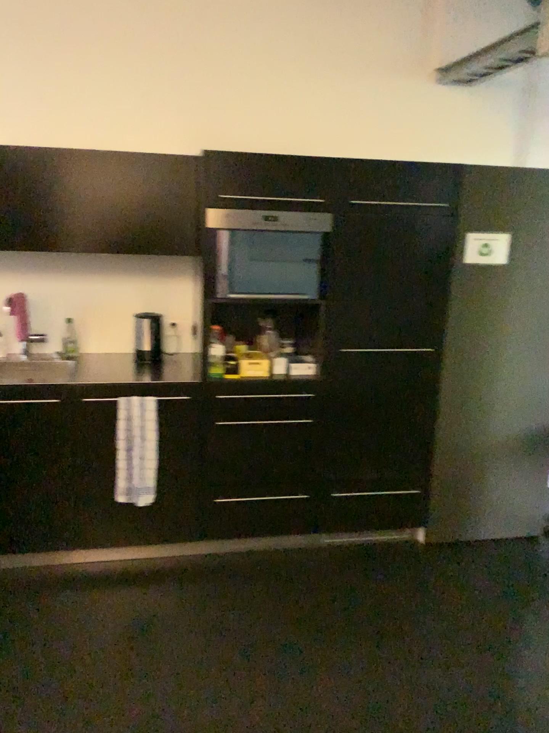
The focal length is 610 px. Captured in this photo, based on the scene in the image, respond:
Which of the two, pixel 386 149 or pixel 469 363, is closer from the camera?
pixel 469 363

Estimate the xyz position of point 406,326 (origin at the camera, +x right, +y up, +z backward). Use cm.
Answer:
(63, 15, -287)

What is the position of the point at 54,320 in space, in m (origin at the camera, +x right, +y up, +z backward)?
(-1.12, 0.19, -3.10)

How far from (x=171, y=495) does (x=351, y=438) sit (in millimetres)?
898

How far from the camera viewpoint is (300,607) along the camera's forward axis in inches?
102

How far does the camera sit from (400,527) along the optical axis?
311 cm

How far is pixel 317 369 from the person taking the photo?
2.84m

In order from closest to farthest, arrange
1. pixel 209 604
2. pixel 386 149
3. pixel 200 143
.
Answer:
pixel 209 604, pixel 200 143, pixel 386 149

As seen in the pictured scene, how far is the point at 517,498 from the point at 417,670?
4.30 ft

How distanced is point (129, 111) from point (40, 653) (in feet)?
7.89

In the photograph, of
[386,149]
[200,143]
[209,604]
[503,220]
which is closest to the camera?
[209,604]

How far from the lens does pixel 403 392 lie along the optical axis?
294 cm

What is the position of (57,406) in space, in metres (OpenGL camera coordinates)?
(-0.93, -0.21, -2.62)

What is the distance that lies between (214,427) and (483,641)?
1.42 meters

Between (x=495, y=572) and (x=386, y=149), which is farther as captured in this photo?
(x=386, y=149)

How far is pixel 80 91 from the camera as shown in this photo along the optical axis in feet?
9.48

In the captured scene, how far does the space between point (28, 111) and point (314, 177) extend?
1.41m

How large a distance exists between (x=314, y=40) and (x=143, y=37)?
33.5 inches

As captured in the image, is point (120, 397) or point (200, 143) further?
point (200, 143)

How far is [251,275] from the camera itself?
2660 mm

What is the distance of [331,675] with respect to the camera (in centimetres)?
220

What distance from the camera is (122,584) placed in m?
2.70

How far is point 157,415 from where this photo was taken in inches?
107
